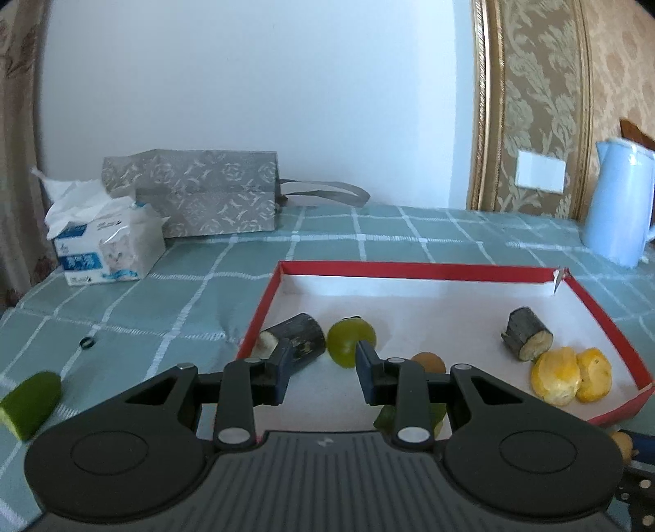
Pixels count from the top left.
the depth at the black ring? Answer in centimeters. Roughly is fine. 22 cm
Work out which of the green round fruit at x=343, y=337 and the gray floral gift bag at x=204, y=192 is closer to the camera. The green round fruit
